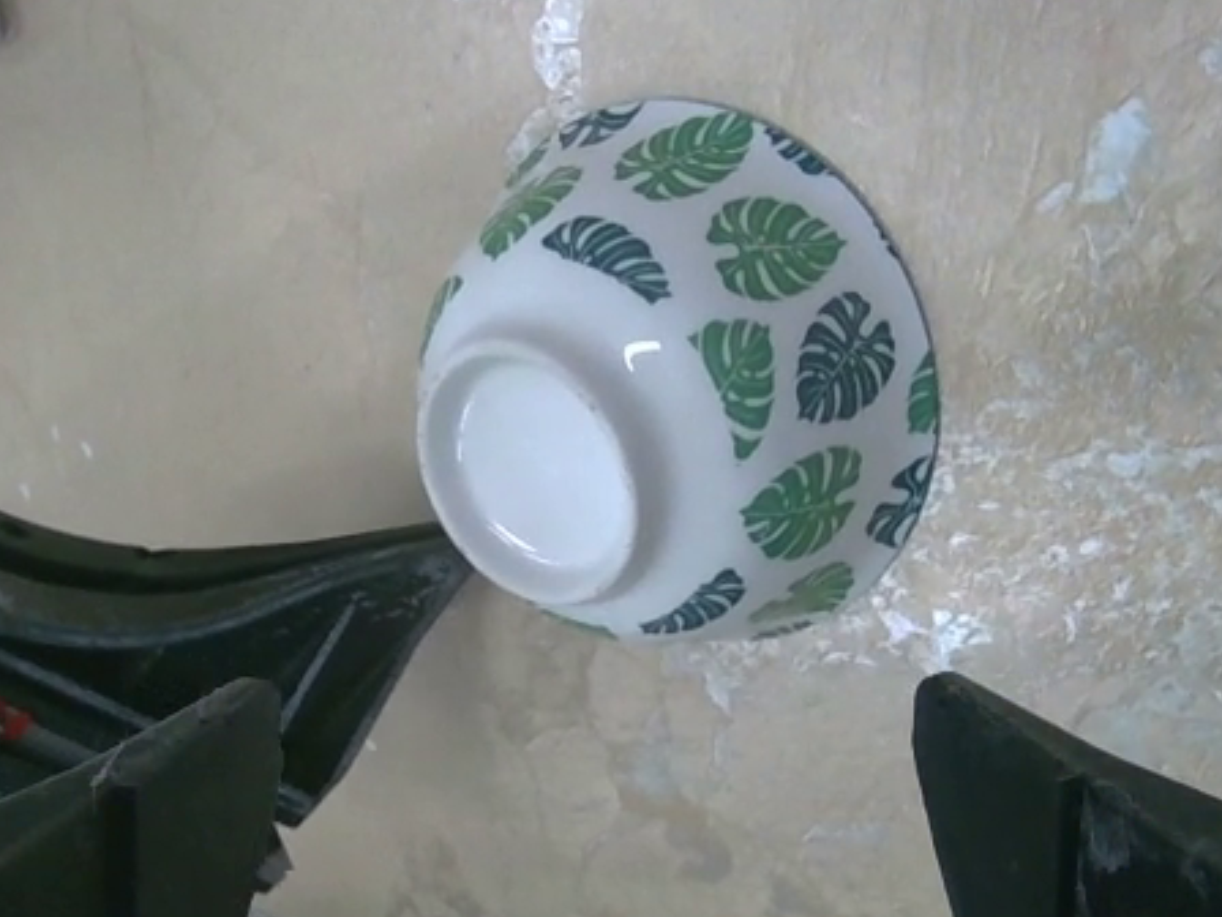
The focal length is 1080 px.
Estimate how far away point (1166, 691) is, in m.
0.205
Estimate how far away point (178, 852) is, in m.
0.113
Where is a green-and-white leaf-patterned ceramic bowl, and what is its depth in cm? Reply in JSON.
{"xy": [683, 394], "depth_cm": 18.7}
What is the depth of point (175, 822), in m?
0.113
